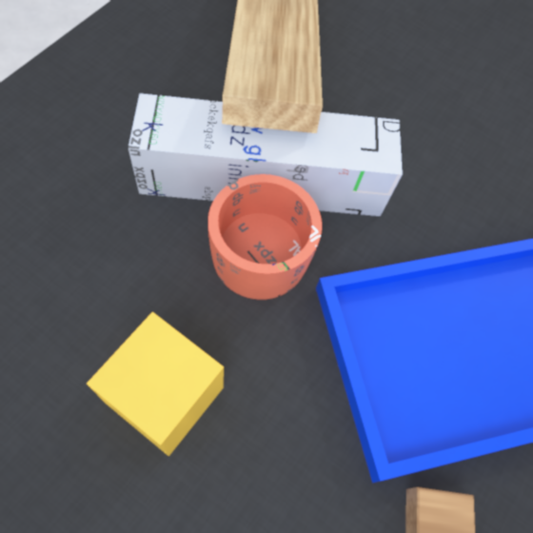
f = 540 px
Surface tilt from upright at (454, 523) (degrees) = 90
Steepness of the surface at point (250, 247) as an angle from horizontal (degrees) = 0
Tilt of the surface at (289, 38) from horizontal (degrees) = 14
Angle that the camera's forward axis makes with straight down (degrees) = 26
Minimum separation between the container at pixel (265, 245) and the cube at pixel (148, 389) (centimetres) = 3.7
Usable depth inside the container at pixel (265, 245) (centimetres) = 2.6
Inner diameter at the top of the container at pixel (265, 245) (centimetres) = 4.1
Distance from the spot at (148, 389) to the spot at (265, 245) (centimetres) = 9.3
